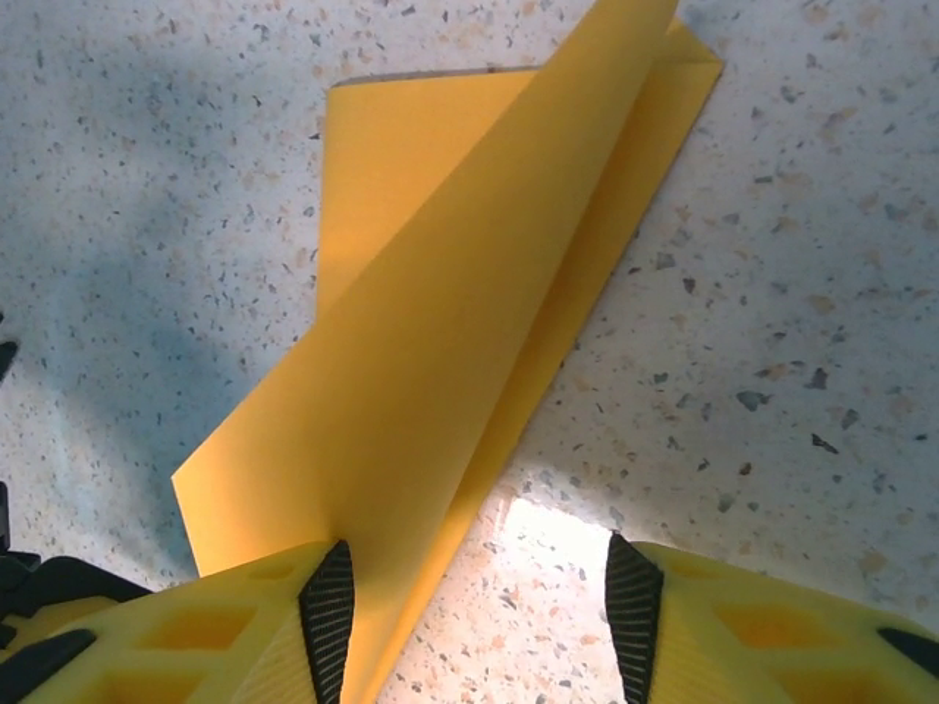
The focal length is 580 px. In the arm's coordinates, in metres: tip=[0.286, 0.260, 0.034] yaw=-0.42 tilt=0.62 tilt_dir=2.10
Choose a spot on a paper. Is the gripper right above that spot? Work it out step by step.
Paper: pixel (487, 197)
Going straight down, the gripper lands at: (543, 517)
Error right in the picture ≈ 0.001 m
Error up in the picture ≈ 0.060 m
Picture right, in the arm's axes = (cos(yaw), sin(yaw)) = (cos(-0.42), sin(-0.42)) = (0.913, -0.408)
Picture up, in the arm's axes = (-sin(yaw), cos(yaw)) = (0.408, 0.913)
Move = error right × picture right + error up × picture up = 0.001 × (0.913, -0.408) + 0.060 × (0.408, 0.913) = (0.025, 0.054) m
New position = tip + move = (0.286, 0.260) + (0.025, 0.054) = (0.311, 0.314) m
Length of the move = √(0.025² + 0.054²) = 0.060 m
Lined up (within 0.02 m)? 0.060 ≥ 0.02, so no
